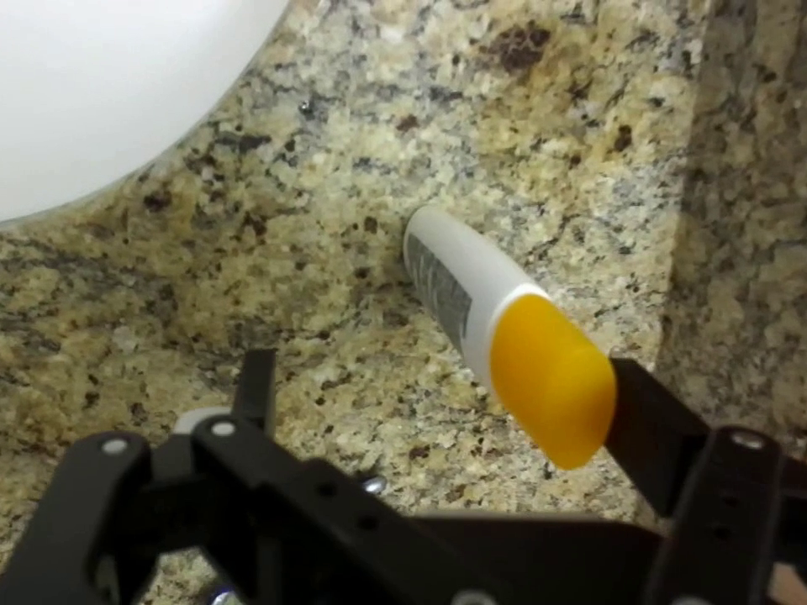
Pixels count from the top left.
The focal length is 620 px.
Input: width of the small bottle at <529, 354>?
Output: Roughly 30 millimetres.
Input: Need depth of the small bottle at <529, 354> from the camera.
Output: Roughly 161 millimetres.
